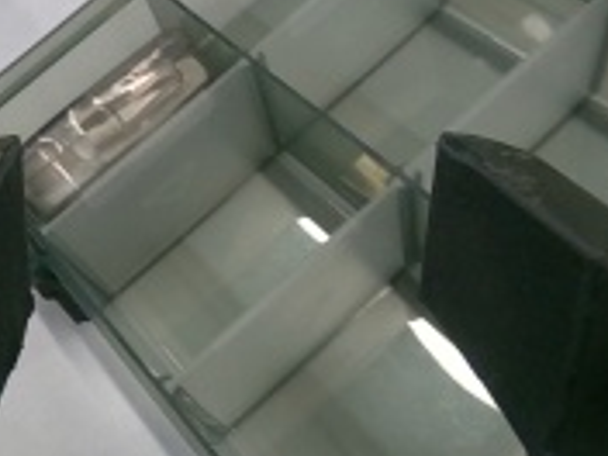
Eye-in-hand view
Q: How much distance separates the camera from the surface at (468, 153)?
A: Roughly 3.9 inches from the viewpoint.
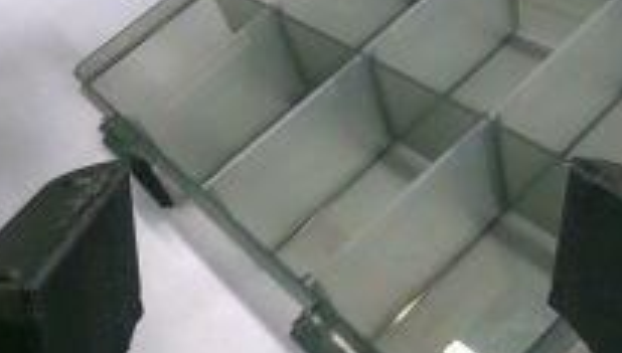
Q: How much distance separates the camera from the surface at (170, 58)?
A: Roughly 10.4 inches from the viewpoint.
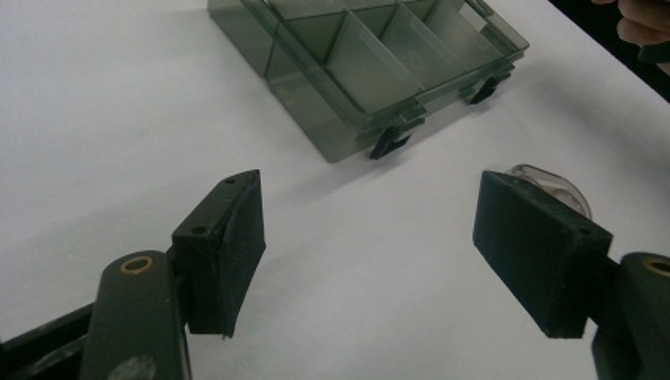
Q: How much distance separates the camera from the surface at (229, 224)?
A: Roughly 2.9 inches from the viewpoint.
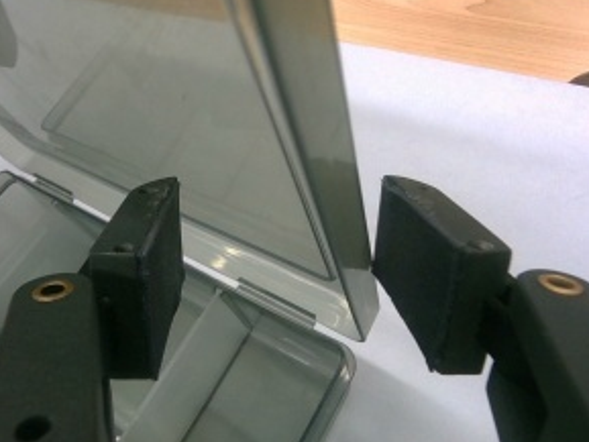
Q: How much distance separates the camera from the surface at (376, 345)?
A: Roughly 7.0 inches from the viewpoint.
